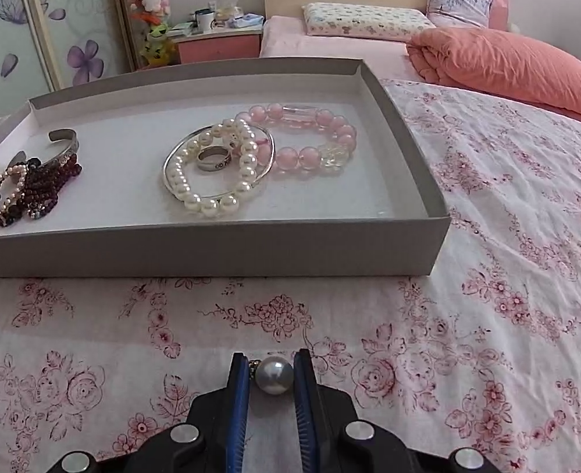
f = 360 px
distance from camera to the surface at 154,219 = 18 cm
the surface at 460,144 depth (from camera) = 24 cm
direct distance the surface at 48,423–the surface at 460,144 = 29 cm
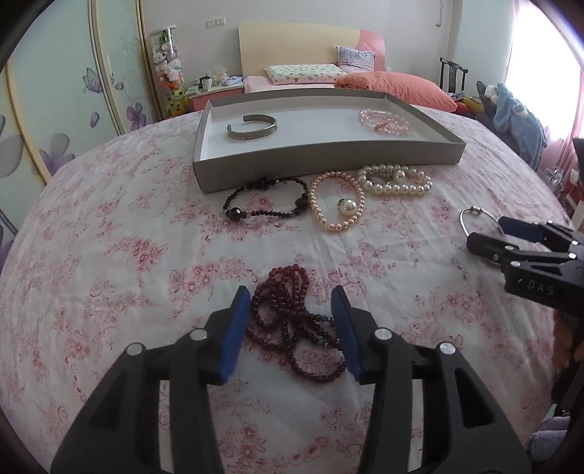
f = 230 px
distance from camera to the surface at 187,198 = 19 cm
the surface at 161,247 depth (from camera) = 15 cm
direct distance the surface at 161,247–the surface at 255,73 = 215 cm
